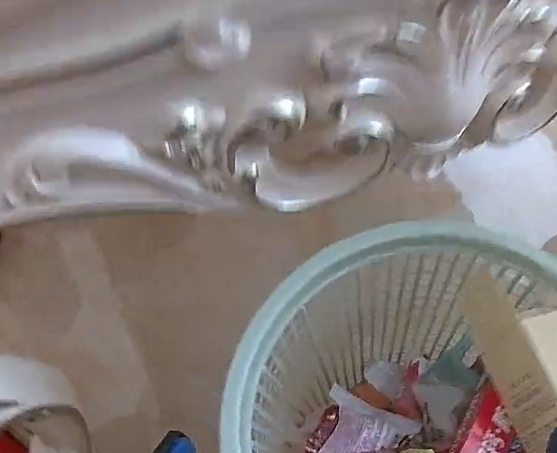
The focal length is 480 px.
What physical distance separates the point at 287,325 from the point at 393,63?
15.7cm

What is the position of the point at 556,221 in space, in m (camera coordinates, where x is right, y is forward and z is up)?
(0.356, 0.546, 0.018)

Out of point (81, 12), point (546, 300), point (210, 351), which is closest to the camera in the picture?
point (81, 12)

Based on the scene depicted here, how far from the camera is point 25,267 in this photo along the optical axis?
22.97 inches

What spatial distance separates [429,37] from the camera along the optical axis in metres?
0.174

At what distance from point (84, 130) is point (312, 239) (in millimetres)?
401

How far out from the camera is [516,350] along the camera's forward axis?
0.240 metres

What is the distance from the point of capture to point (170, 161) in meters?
0.196

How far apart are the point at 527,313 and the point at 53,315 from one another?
518 mm

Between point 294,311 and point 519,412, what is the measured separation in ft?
0.481

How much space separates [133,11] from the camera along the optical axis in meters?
0.136

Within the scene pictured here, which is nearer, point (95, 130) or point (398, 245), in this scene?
point (95, 130)

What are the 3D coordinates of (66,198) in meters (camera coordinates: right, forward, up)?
(-0.093, 0.194, 0.015)

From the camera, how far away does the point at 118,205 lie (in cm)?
20.7

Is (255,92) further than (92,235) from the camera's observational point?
No

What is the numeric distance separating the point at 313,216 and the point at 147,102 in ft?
1.347

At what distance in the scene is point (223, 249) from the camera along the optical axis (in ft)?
1.832

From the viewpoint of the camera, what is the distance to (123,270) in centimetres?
55.9

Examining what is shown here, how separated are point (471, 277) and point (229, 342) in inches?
11.35

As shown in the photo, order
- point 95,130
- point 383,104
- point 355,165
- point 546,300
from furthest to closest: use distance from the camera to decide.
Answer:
point 546,300
point 355,165
point 383,104
point 95,130

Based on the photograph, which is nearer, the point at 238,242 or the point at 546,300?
the point at 546,300

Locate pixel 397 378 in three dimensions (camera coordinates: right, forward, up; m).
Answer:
(0.086, 0.331, -0.111)

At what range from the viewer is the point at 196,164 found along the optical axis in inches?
7.91
